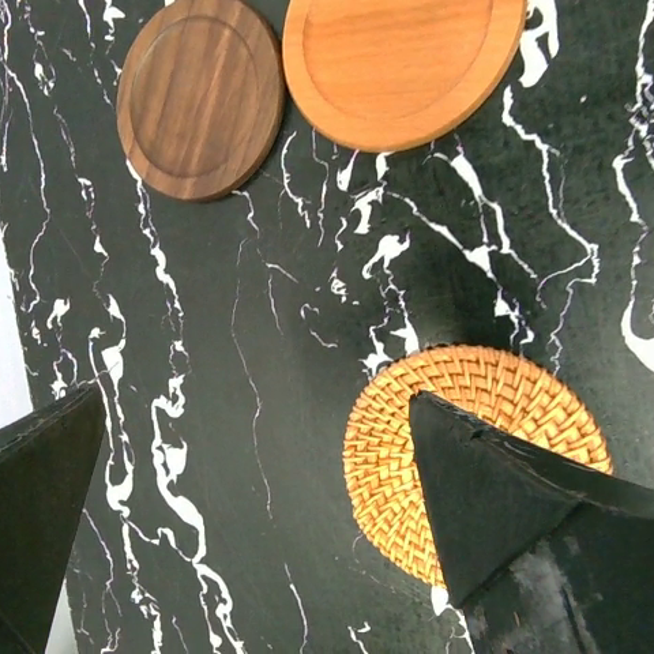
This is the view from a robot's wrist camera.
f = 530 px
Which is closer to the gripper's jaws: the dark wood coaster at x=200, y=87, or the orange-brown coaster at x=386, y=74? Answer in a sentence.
That's the orange-brown coaster.
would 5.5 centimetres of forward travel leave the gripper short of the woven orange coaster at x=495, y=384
No
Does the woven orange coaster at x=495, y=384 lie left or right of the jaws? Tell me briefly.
Right, as far as I can tell.
